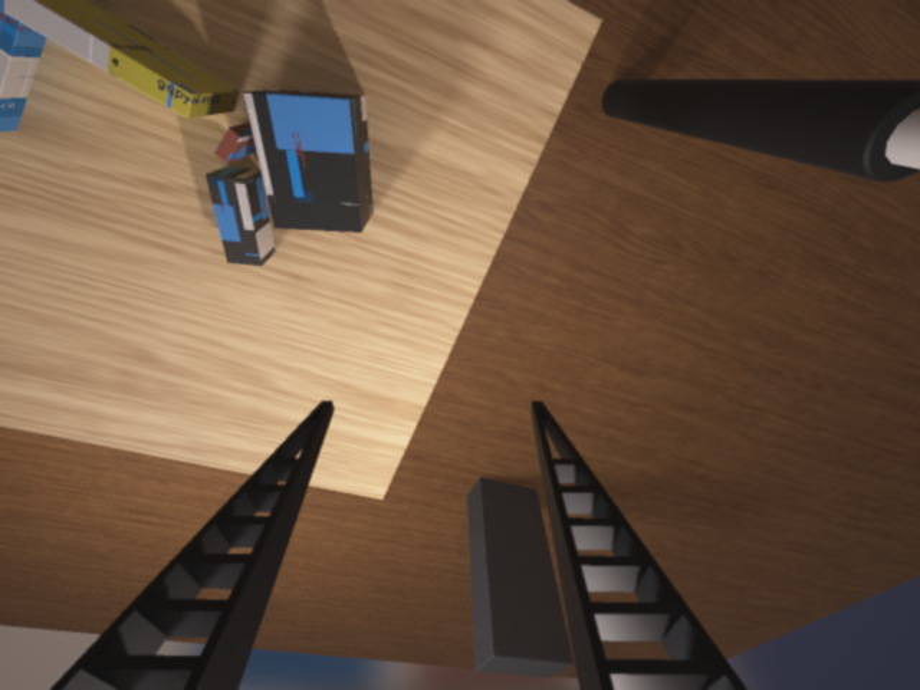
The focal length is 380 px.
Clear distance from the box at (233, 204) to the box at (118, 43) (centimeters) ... 5
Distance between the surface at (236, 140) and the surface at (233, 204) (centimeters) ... 8
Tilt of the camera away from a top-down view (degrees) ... 35
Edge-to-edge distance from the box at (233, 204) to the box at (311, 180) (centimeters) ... 3
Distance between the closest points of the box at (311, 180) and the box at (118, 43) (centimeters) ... 4
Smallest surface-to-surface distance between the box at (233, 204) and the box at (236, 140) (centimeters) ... 2
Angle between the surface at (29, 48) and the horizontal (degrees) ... 90
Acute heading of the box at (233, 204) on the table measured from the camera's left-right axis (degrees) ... 83
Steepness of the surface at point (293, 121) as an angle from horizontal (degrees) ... 0
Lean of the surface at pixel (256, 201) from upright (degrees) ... 1
